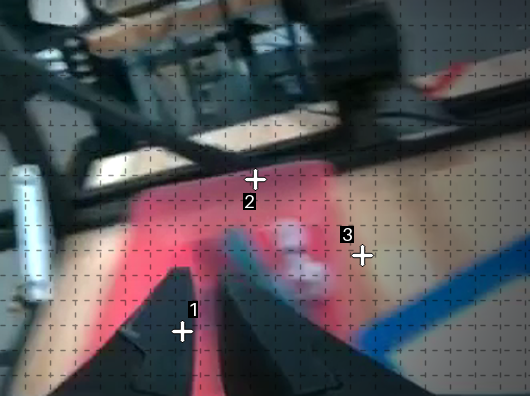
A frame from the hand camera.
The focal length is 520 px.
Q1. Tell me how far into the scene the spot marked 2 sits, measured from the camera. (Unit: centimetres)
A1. 52.5 centimeters

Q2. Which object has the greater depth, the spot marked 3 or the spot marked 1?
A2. The spot marked 3

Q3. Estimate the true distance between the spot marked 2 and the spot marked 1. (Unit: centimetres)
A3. 45.1 centimeters

